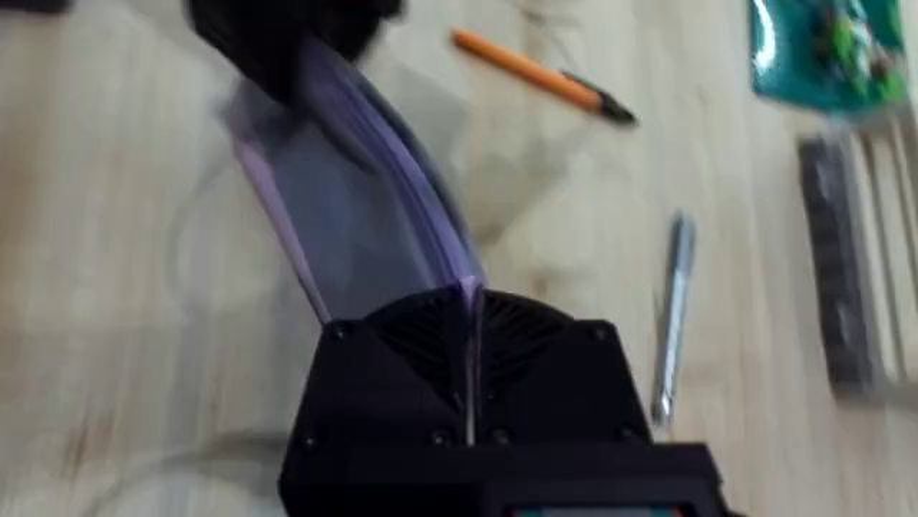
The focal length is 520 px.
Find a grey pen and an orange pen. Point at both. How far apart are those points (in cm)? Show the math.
Grey pen: pixel (683, 227), depth ~ 37.5 cm
Orange pen: pixel (565, 85), depth ~ 37.7 cm
Difference across the image ~ 13.2 cm
Depth difference = 37.7 - 37.5 = 0.2 cm
Total distance = sqrt(difference across the image**2 + depth difference**2) = sqrt(13.2**2 + 0.2**2) = 13.2 cm
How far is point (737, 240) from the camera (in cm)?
39.2
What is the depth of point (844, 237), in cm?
38.2
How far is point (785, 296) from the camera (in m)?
0.390
